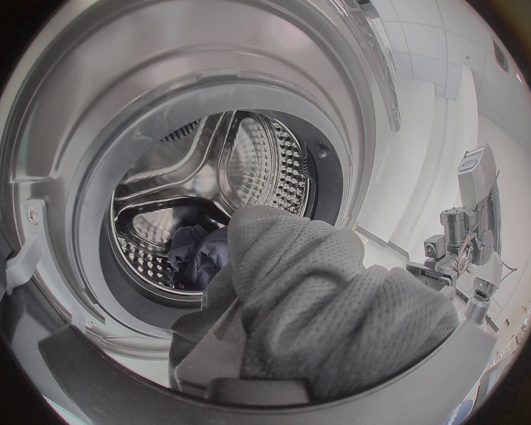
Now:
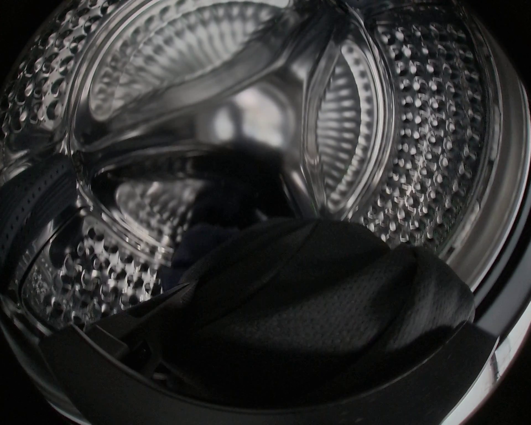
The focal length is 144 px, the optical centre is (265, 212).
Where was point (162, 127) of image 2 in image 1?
[162, 188]
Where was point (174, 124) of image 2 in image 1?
[168, 187]
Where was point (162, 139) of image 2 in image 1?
[162, 193]
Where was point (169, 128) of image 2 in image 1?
[165, 189]
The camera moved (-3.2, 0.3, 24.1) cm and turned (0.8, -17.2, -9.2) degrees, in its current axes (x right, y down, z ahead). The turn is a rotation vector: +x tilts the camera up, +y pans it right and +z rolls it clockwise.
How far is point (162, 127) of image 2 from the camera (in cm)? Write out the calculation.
Match in image 1: (162, 188)
Lens distortion: too large to triangulate
Depth by eye ~ 11.1 cm
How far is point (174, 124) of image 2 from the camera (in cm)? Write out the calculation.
Match in image 1: (168, 187)
Lens distortion: too large to triangulate
Depth by eye ~ 11.2 cm
